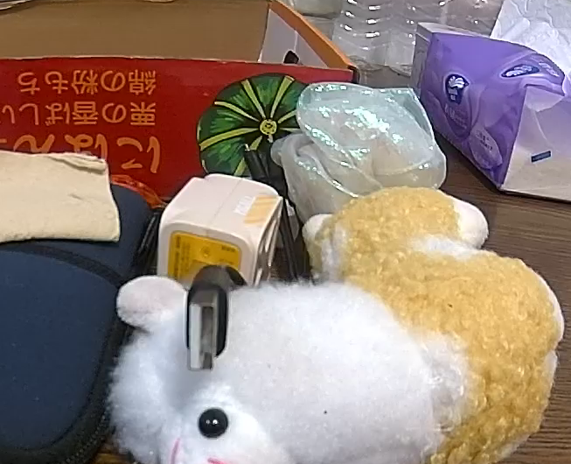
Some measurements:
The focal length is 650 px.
(1) Where along the depth axis is the spot at (387,74), counting from the camera (cm)? Roughly is fine. Digits only.
Solution: 60
(2) please estimate depth for the spot at (532,146)
Measure in cm. Roughly is fine. Digits only.
Solution: 36
(3) Would the spot at (354,106) be more than 9.9 cm from the camera in this shot? Reply YES or NO.
Solution: YES
(4) At what distance from the camera does the spot at (197,134) appear (cm)? Roughly is fine. Digits only.
Solution: 28
